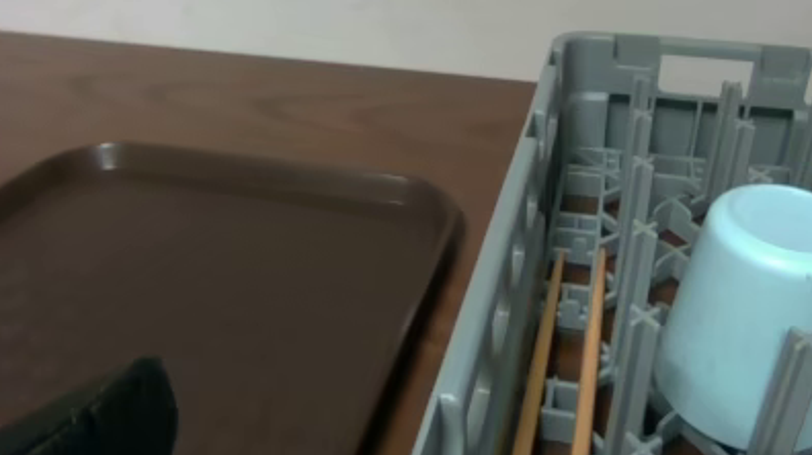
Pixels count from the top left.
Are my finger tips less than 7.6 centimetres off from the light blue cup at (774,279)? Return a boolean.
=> false
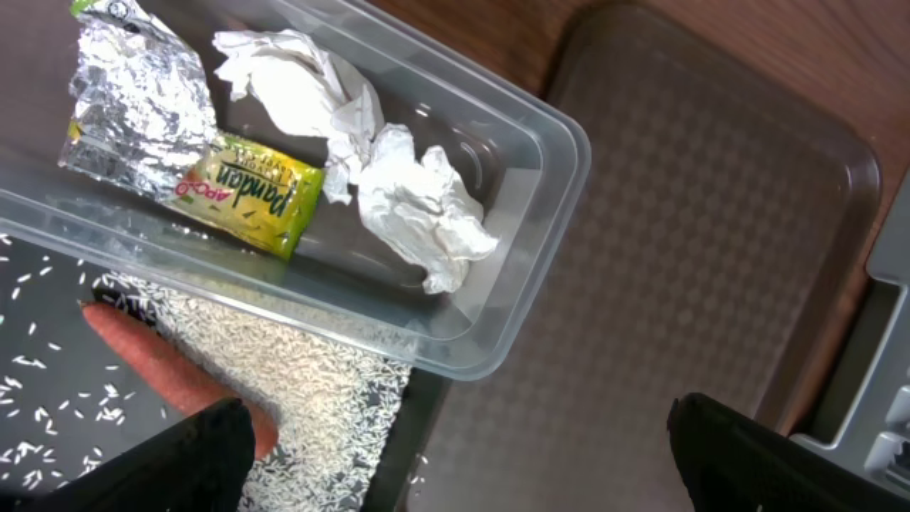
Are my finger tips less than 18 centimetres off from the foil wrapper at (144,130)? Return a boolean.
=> false
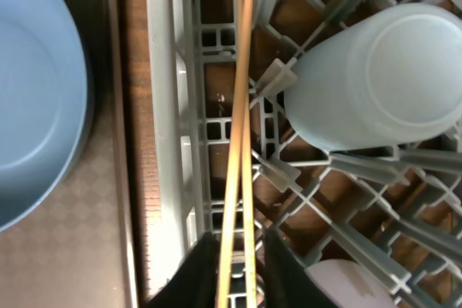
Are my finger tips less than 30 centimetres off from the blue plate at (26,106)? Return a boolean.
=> true
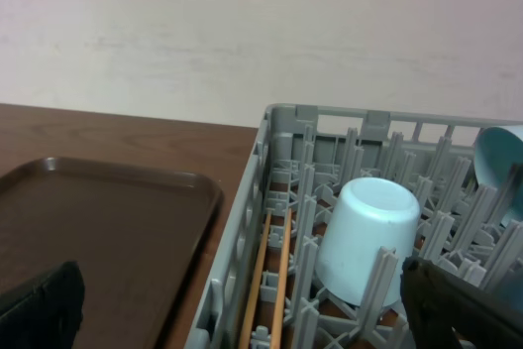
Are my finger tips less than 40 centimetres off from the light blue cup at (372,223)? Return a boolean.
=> true
